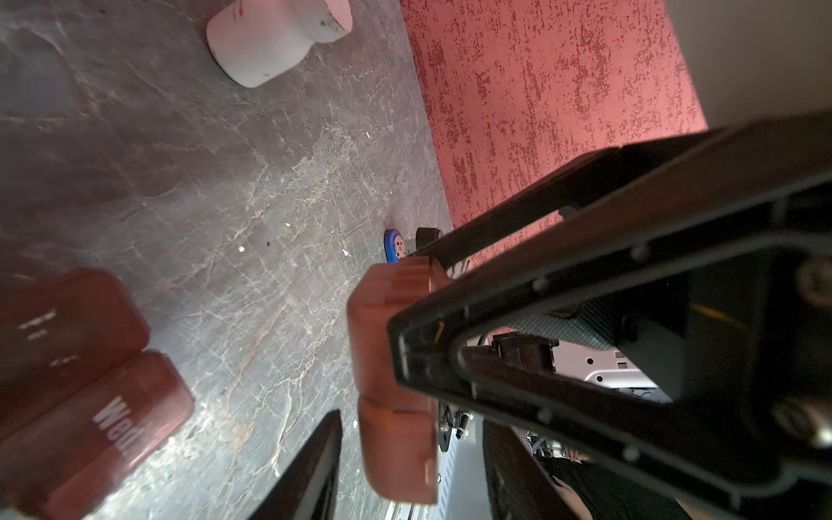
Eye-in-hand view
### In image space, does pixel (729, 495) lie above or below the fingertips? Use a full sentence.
In the photo, pixel (729, 495) is below the fingertips.

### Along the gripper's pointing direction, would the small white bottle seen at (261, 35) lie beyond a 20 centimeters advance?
no

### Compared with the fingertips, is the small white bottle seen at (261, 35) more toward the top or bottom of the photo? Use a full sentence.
The small white bottle seen at (261, 35) is nearer the top of the photo than the fingertips.

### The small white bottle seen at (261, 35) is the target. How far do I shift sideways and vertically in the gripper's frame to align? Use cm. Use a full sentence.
It's 7 centimeters to the left and 12 centimeters up in the gripper's frame.

